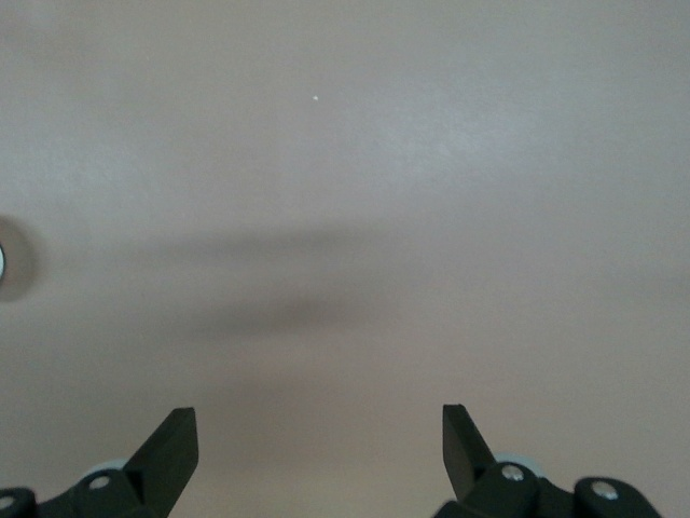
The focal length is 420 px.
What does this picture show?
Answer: Two black gripper fingers reach over a plain, pale greyish-beige surface with soft shadows, and a small part of a round-edged object shows at the left edge.
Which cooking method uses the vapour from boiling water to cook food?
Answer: Steaming
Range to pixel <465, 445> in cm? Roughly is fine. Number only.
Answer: 12
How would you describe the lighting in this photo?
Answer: Dim and soft, with blurry shadows
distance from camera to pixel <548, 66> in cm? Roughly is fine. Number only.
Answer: 48
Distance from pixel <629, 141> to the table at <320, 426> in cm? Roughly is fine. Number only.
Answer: 53
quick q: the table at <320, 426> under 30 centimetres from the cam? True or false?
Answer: false
